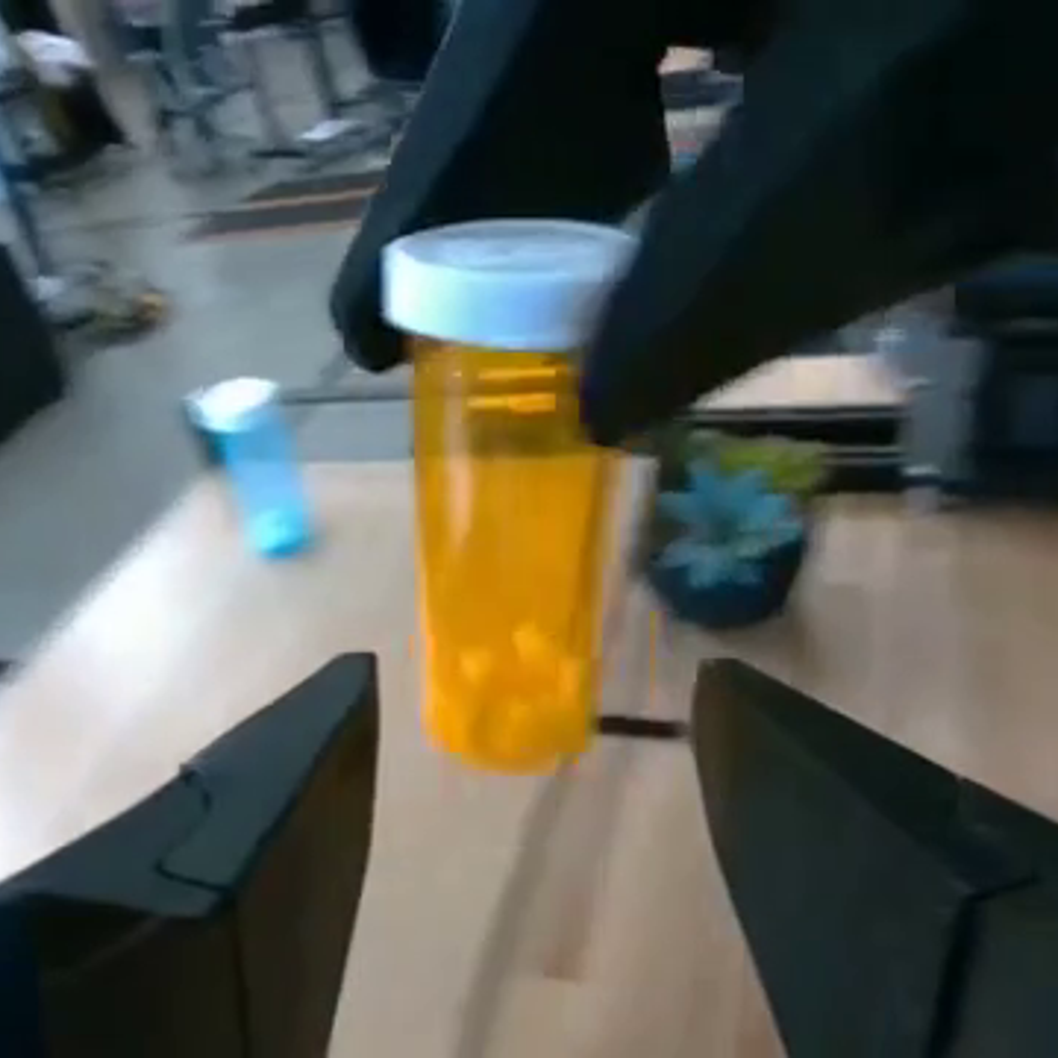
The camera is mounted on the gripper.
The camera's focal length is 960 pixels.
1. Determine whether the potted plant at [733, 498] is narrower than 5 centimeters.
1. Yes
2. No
2
